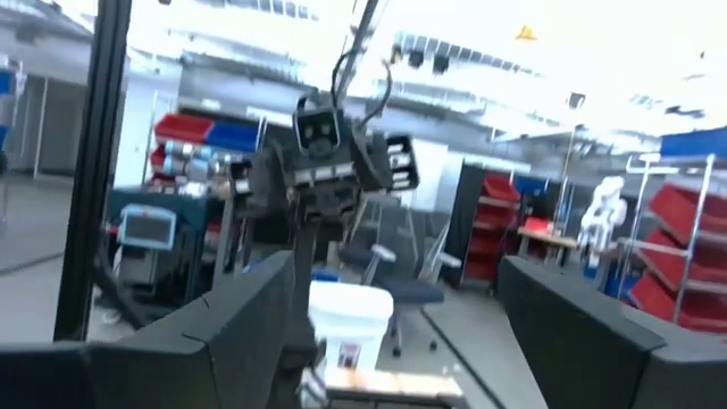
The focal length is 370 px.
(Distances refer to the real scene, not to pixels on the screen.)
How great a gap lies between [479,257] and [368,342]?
3259 millimetres

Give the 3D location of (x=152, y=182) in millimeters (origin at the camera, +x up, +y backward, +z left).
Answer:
(158, -2351, 1364)

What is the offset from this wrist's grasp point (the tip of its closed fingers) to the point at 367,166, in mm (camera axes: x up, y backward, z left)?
(53, -207, 9)

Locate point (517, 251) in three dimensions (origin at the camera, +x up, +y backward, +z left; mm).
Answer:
(-524, -4296, -1782)

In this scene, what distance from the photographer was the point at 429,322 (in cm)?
344.1

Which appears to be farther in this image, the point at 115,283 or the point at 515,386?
the point at 515,386

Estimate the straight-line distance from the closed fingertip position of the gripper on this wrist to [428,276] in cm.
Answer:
322.1

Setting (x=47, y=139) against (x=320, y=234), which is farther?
(x=47, y=139)

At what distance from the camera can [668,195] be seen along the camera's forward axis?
2.57m

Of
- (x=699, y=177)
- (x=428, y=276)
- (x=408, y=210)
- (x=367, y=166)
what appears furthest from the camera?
(x=408, y=210)

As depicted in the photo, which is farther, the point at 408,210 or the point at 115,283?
the point at 408,210

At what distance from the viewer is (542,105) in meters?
4.34

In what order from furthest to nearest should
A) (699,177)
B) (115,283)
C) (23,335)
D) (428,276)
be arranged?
(428,276) > (699,177) > (23,335) > (115,283)

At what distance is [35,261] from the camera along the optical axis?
305.9 centimetres

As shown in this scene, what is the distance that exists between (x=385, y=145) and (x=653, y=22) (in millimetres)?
3913

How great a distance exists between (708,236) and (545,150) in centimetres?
242.2

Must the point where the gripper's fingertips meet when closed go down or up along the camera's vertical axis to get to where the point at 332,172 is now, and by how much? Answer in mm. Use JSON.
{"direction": "up", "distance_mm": 52}

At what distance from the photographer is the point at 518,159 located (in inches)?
182.26

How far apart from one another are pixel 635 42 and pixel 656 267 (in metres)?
2.10

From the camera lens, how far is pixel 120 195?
2.24m

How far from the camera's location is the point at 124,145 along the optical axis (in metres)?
4.01

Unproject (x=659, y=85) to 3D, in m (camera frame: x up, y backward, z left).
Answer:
(1.290, -3.882, -3.134)

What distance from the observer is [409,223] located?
11.377 ft

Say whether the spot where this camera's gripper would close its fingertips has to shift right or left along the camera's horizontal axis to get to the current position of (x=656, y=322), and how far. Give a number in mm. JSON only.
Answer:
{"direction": "right", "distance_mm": 43}

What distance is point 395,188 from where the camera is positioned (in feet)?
1.17

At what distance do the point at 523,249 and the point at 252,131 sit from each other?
10.805 feet

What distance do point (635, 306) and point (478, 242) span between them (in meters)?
2.06
